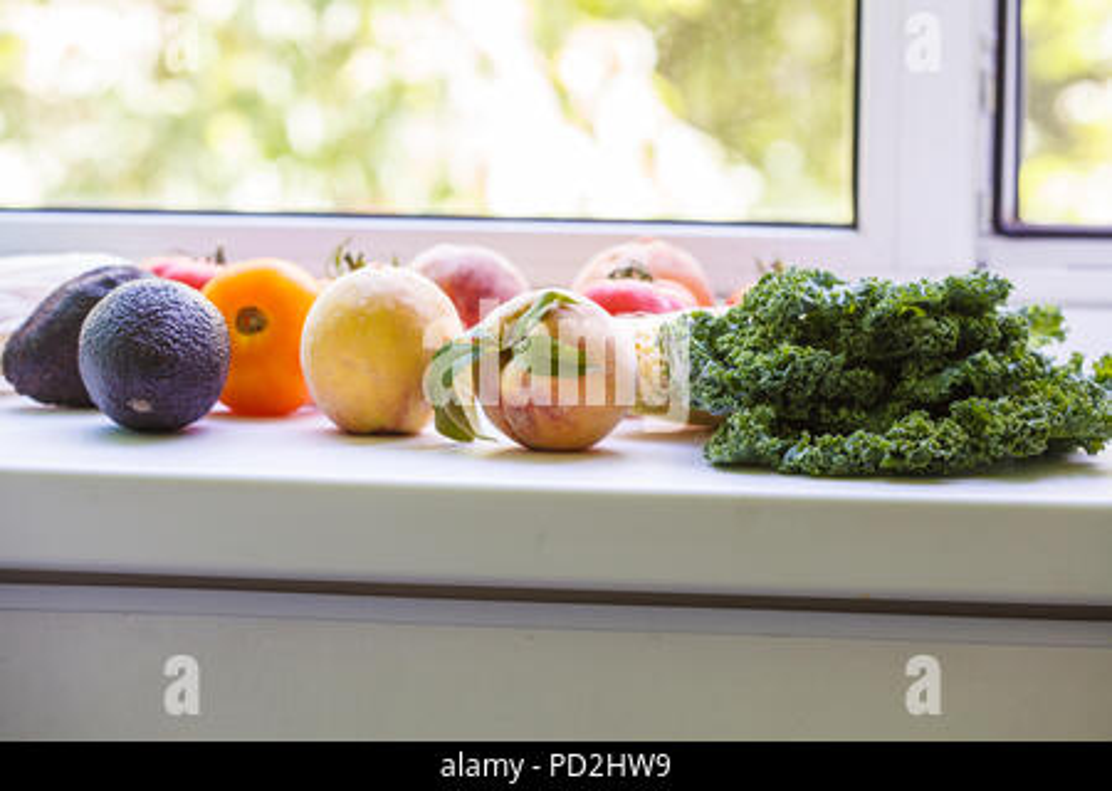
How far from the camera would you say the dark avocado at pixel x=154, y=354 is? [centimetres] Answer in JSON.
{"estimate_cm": 73.4}
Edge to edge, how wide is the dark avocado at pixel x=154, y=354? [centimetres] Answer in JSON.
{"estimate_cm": 6.8}
